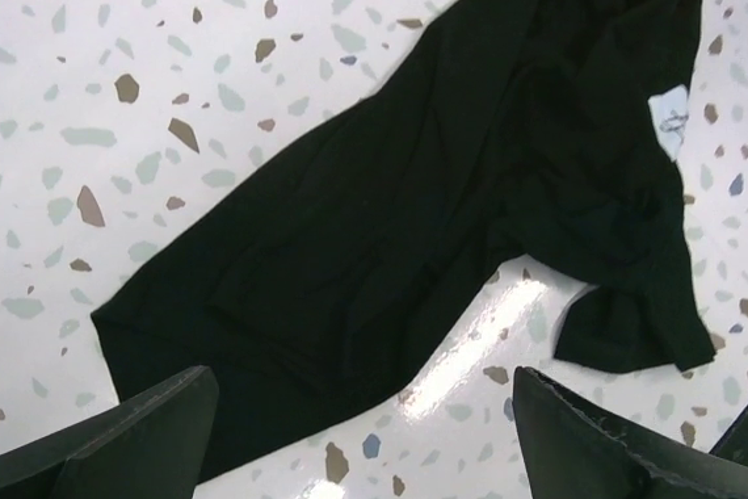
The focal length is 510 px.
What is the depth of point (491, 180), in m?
0.338
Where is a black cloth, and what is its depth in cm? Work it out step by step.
Location: (505, 145)
Edges: (135, 274), (665, 154)
Size in pixels = sqrt((665 - 135)**2 + (274 - 154)**2) = 543 px
True size ~ 35.7 cm
Depth = focal length * true size / size in pixels = 510 * 35.7 / 543 = 33.5 cm
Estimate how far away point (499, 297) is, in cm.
35.8
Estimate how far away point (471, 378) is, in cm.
35.0
